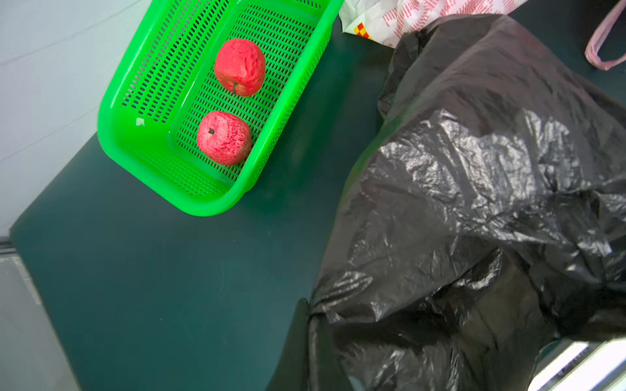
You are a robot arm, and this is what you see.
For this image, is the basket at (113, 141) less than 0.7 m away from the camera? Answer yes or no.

yes

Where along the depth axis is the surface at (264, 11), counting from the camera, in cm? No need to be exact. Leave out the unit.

37

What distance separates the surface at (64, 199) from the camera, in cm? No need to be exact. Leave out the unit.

44

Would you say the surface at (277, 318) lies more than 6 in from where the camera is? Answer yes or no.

yes

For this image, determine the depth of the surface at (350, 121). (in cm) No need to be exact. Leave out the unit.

33

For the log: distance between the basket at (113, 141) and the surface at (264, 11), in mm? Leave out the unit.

302

